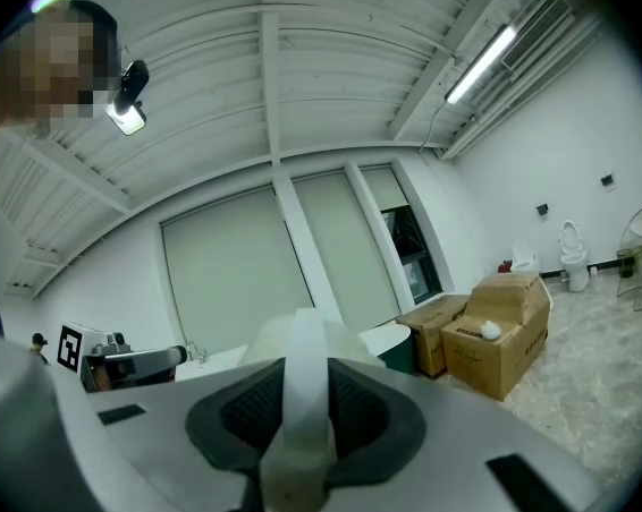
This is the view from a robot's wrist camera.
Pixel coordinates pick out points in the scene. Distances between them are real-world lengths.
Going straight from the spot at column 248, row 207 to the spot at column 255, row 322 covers four feet.
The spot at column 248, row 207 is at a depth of six feet.
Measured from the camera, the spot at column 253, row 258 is six feet away.
